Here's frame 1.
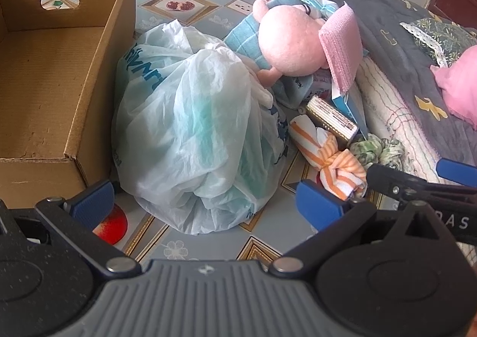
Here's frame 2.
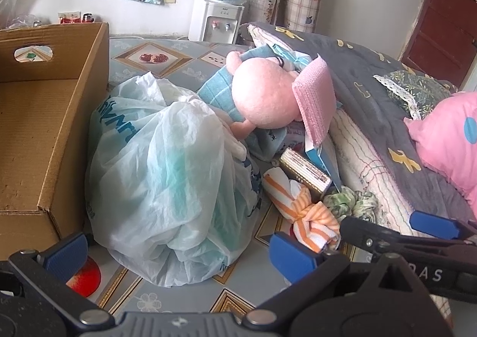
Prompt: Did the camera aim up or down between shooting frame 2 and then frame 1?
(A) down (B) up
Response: (A) down

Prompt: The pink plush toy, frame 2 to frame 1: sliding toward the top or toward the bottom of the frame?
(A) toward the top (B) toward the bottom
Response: (A) toward the top

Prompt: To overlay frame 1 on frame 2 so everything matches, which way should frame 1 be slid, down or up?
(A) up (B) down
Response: (B) down

